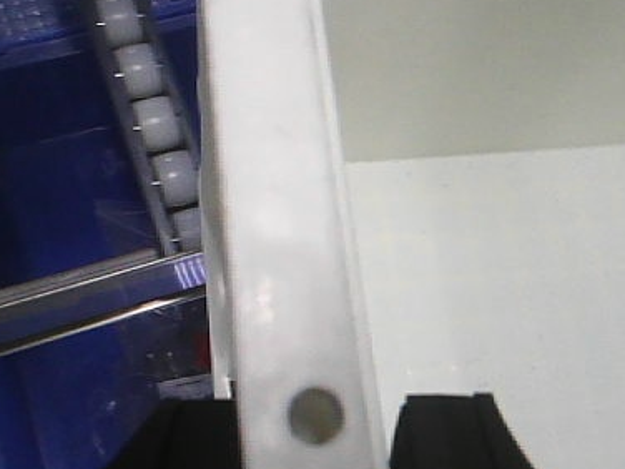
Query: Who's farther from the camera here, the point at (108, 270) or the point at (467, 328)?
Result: The point at (108, 270).
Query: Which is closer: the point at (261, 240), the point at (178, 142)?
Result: The point at (261, 240).
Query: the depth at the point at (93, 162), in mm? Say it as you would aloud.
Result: Nine hundred eighteen millimetres.
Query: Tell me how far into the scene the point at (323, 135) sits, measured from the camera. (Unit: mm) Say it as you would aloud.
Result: Ninety-four millimetres.
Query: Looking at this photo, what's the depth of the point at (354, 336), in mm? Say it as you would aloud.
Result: Eighty-three millimetres.
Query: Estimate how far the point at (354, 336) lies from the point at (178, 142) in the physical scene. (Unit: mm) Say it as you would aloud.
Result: Four hundred fifty-seven millimetres.
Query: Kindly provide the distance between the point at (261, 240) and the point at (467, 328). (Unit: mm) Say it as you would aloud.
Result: Two hundred sixty-four millimetres.
